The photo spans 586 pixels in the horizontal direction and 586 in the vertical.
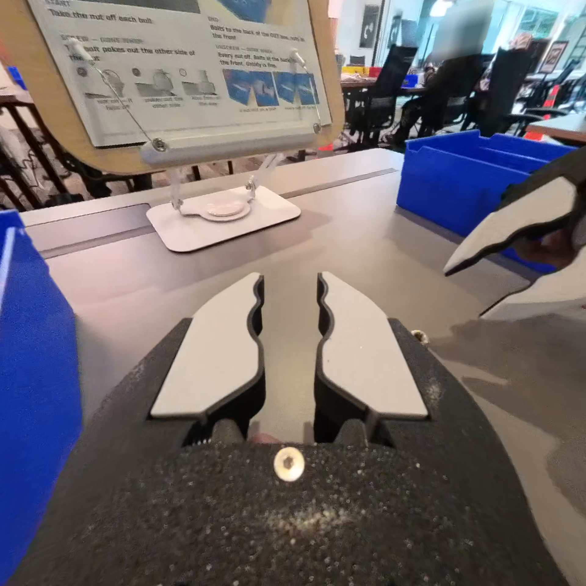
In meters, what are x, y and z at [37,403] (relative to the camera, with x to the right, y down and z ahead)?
(-0.128, 0.055, 0.123)

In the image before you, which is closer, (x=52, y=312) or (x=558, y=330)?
(x=52, y=312)

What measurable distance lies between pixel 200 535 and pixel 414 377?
6.1 cm

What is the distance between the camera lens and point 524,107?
3.906m

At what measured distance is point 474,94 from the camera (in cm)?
340.8

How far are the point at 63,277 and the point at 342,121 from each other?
0.419m

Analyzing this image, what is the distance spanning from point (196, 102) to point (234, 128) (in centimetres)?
4.3

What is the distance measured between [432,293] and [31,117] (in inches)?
124.30

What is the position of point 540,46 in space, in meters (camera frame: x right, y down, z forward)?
(2.698, -2.678, 2.675)

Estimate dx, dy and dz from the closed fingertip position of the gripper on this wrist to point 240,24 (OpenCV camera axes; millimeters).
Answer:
(-55, -283, 125)

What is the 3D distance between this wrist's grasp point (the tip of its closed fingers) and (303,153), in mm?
3115

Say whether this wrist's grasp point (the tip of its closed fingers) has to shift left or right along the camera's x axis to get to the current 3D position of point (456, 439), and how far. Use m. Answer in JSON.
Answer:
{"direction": "right", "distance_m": 0.039}

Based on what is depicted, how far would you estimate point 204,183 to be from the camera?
0.521 meters

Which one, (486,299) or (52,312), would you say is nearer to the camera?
(52,312)

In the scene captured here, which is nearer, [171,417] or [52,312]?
[171,417]

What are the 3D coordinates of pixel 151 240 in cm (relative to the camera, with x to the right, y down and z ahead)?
(-20.6, -7.7, 35.8)

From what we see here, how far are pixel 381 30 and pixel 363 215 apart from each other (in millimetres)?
6621

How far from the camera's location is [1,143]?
169.1 cm

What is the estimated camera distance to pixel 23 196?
6.354ft

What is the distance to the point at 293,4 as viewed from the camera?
0.967 ft

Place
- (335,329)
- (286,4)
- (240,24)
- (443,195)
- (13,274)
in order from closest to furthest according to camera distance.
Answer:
(335,329) < (13,274) < (240,24) < (286,4) < (443,195)

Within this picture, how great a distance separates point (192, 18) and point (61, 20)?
111 millimetres

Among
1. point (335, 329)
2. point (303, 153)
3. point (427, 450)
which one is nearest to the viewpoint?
point (427, 450)

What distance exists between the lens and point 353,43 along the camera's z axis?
4790 millimetres

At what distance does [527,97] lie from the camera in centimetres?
372.5

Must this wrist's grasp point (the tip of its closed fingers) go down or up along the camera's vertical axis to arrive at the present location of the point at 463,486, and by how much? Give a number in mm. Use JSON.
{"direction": "down", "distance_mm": 48}

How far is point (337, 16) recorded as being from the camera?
171.72 inches
